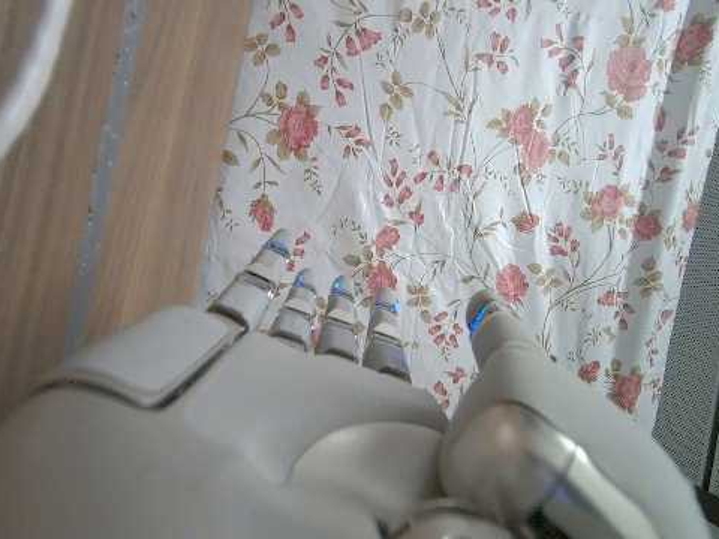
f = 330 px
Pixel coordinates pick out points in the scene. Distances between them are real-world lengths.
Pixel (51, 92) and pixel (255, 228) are 333 mm apart.
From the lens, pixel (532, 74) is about 553 mm away.
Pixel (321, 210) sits 499 mm from the camera.
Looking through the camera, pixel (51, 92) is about 147 mm away.
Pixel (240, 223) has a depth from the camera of 475 mm.
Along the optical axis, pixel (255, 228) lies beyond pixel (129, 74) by 276 mm.
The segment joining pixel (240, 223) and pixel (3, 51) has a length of 355 mm.
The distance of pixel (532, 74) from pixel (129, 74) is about 576 mm.
